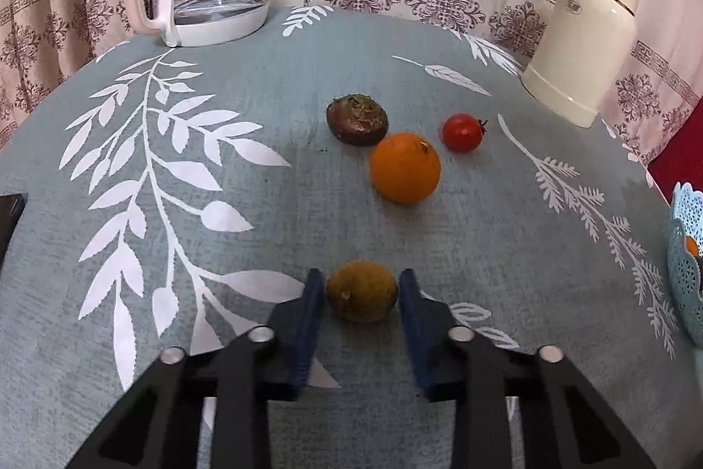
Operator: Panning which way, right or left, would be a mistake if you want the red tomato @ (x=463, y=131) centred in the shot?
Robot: left
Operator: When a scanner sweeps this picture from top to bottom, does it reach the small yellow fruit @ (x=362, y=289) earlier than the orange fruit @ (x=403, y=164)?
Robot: no
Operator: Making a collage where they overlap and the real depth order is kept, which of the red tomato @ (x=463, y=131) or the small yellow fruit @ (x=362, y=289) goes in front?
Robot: the small yellow fruit
